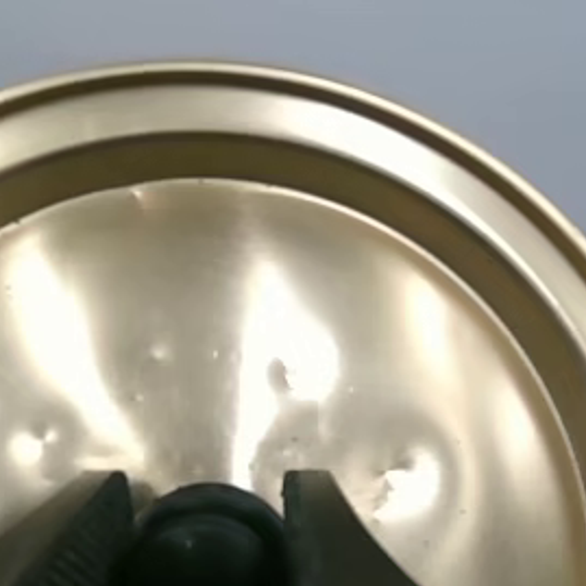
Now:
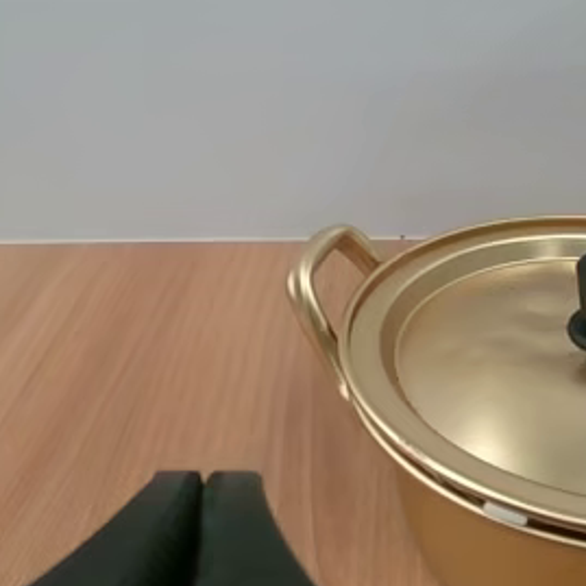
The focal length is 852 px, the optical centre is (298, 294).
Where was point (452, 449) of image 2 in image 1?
out of view
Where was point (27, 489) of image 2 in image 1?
out of view
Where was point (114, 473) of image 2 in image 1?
out of view
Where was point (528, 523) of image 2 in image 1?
out of view
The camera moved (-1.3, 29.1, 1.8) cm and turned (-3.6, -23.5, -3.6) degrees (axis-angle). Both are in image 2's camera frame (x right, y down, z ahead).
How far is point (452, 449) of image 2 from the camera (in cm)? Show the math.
Match in image 1: out of view, so can't triangulate
Depth by eye ≈ 22.6 cm
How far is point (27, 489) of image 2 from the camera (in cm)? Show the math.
Match in image 1: out of view, so can't triangulate
Depth by eye ≈ 33.4 cm
